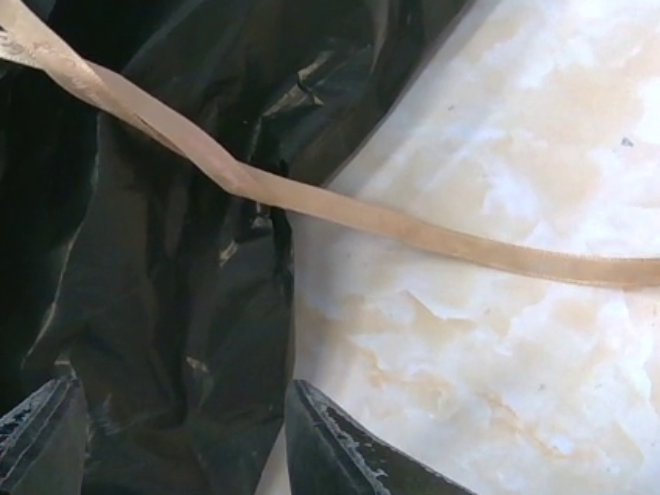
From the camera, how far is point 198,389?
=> 22.4 centimetres from the camera.
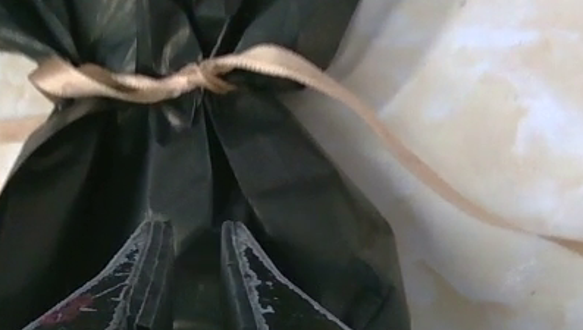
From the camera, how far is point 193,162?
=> 17.1 centimetres from the camera.
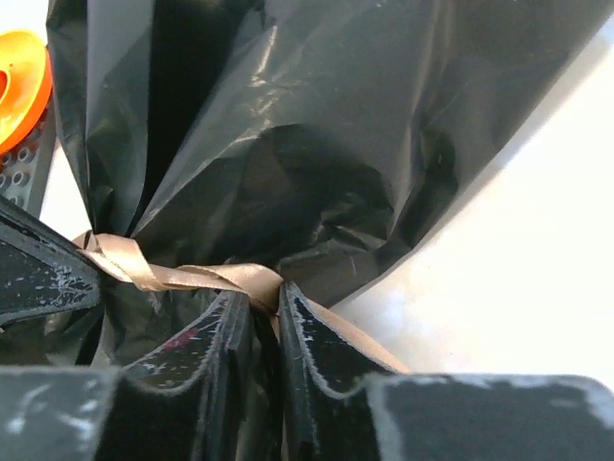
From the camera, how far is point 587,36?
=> 14.9 centimetres from the camera.
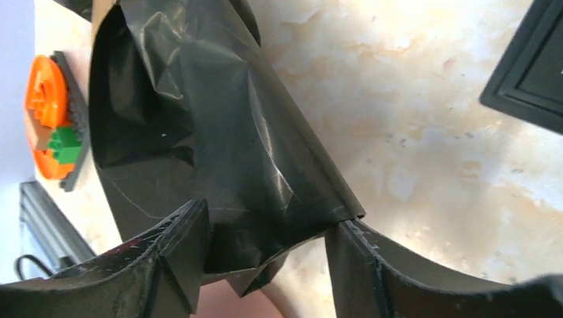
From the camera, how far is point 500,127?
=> 13.7 centimetres from the camera.
